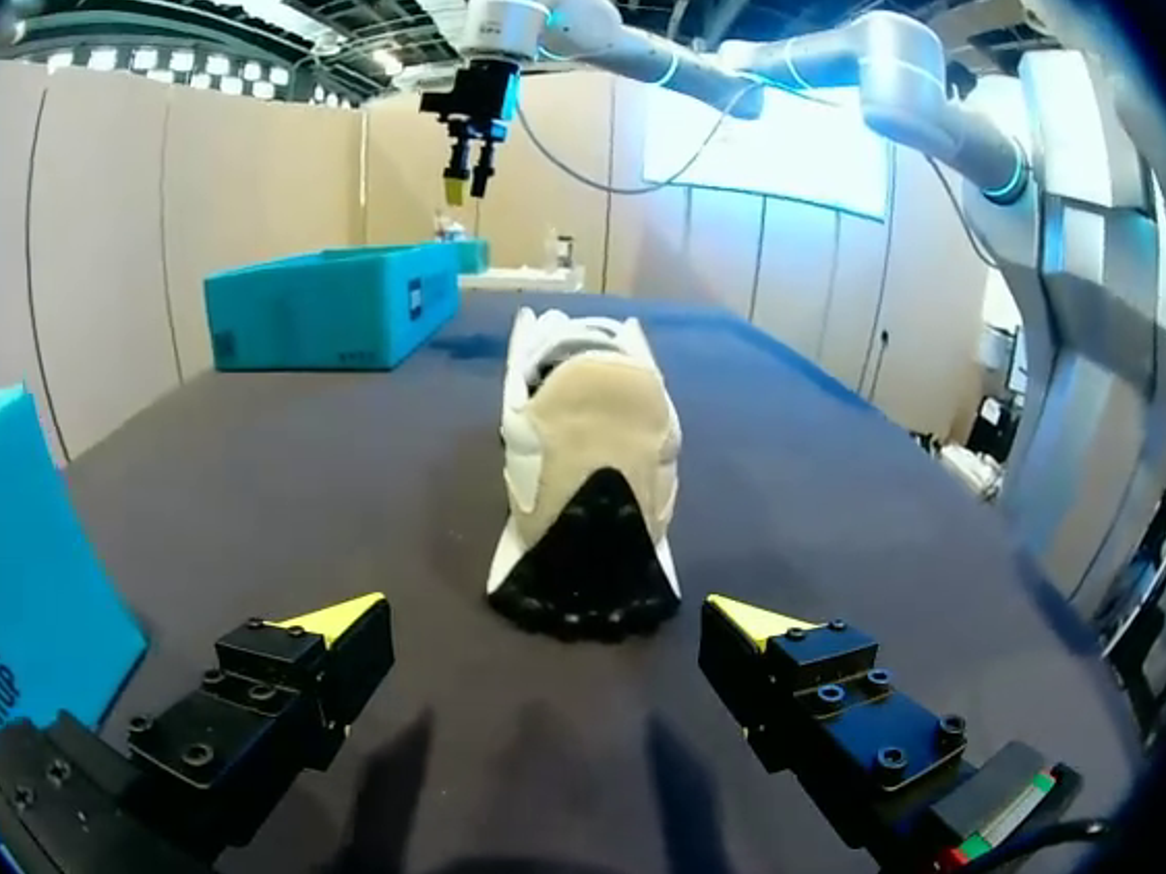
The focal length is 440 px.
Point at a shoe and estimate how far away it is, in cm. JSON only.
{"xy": [591, 431], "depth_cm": 15.5}
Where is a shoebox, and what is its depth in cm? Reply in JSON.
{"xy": [353, 307], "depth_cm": 46.2}
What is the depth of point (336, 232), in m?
2.451
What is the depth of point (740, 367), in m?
0.592
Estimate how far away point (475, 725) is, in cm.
14.0
